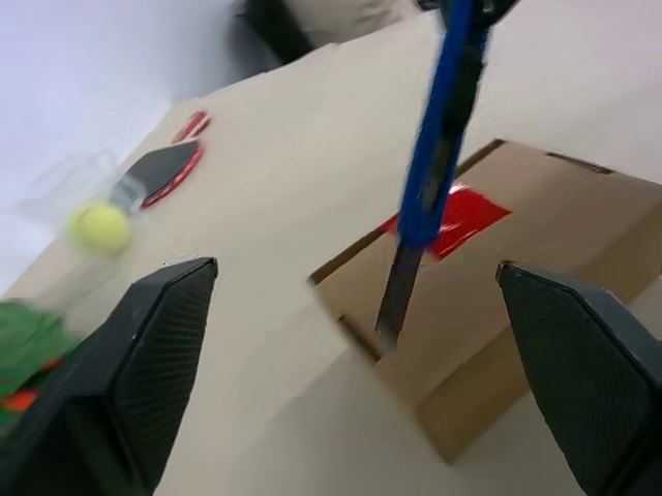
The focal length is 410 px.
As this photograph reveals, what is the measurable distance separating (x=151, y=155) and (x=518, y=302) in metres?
0.774

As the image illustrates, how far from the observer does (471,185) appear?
0.225 metres

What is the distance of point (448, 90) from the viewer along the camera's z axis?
0.345ft

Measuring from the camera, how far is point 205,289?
0.094m

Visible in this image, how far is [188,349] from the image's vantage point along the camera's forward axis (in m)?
0.080

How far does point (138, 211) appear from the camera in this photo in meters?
0.514

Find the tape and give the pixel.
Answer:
(455,220)

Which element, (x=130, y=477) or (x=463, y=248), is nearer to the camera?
(x=130, y=477)

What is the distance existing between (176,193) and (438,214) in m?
0.596

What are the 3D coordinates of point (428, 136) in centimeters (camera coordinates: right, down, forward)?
(2.6, -2.9, 10.6)

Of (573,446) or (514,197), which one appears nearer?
(573,446)

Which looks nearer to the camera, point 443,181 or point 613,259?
point 443,181

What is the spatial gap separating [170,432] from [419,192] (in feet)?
0.261

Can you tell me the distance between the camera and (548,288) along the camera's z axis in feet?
0.265

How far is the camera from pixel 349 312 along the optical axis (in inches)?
7.33

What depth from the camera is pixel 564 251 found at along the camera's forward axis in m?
0.170

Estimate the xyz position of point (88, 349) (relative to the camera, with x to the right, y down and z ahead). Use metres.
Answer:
(-0.036, 0.015, 0.061)

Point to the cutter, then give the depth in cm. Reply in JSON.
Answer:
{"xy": [441, 133], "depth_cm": 10.6}

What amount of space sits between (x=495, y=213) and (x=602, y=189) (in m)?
0.048
